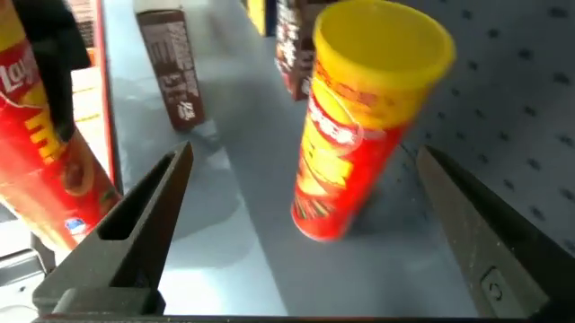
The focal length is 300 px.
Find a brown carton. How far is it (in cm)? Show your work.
Position in the image: (171, 66)
Edges: (156, 73), (193, 61)
Size in the image = sqrt((193 - 156)**2 + (73 - 61)**2) = 39 px
Actual size ~ 4.1 cm
Distance = focal length * actual size / size in the image = 300 * 4.1 / 39 = 31.5 cm
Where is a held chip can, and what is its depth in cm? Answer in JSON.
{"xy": [45, 153], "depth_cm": 17.9}
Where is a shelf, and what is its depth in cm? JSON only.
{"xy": [243, 187], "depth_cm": 34.1}
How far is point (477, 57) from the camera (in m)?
0.22
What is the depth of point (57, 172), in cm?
19.2
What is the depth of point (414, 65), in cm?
14.1
